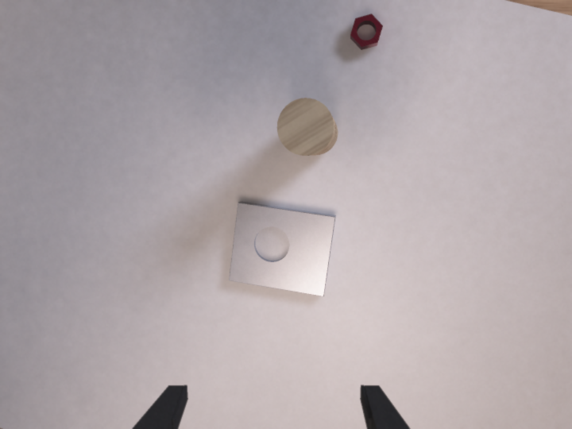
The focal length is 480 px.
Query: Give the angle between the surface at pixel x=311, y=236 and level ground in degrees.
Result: approximately 0 degrees
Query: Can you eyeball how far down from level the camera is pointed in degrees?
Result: approximately 79 degrees
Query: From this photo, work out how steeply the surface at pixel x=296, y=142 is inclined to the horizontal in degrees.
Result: approximately 0 degrees
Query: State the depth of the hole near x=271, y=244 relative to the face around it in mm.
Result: approximately 4 mm
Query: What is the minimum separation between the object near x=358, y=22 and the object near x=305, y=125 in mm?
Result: approximately 49 mm
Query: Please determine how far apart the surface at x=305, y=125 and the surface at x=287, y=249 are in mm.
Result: approximately 118 mm
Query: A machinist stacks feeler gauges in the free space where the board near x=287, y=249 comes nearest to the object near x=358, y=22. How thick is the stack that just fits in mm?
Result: approximately 117 mm
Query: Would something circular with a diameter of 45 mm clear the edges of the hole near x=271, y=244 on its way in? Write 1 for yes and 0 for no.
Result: 0
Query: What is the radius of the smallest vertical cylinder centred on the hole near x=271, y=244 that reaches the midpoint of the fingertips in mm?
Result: approximately 36 mm
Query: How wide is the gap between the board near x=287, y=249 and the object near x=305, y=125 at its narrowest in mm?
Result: approximately 41 mm
